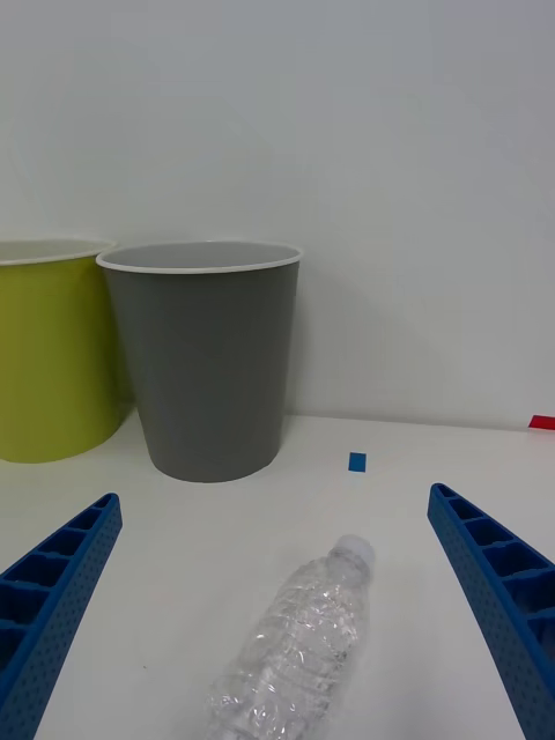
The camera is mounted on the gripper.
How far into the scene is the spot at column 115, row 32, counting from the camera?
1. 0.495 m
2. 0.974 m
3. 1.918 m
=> 1
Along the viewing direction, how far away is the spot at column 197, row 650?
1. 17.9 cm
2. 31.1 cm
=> 2
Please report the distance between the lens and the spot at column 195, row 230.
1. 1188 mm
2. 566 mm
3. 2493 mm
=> 2
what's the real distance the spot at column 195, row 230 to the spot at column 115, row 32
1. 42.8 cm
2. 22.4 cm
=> 2
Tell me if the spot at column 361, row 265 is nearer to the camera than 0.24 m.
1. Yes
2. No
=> 2
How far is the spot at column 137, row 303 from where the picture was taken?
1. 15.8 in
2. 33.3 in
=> 1
